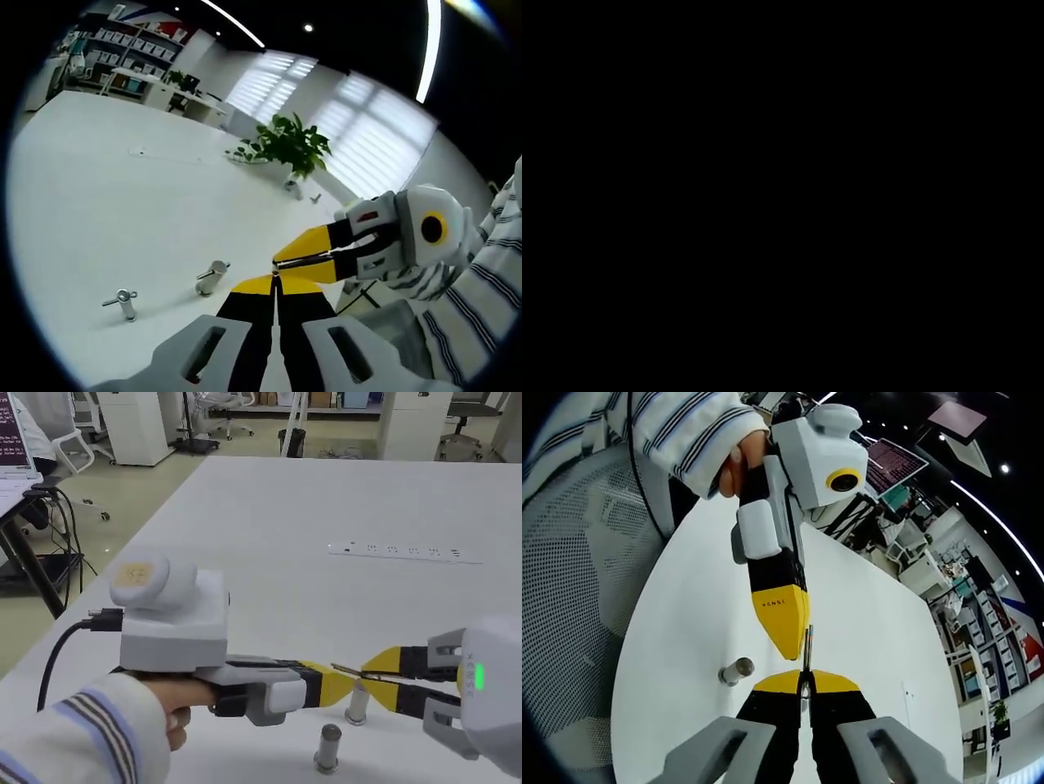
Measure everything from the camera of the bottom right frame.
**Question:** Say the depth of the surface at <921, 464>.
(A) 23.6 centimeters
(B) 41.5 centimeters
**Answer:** B

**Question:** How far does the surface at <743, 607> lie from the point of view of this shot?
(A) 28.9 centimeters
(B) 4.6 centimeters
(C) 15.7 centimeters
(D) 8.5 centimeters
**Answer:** A

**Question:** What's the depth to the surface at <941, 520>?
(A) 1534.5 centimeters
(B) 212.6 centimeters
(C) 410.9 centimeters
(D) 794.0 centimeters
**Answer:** C

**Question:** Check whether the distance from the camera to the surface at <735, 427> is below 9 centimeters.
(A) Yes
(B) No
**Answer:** B

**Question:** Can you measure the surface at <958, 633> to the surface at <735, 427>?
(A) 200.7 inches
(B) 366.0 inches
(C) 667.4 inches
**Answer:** A

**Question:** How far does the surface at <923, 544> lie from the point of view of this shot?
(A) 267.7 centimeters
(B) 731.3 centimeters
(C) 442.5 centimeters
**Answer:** A

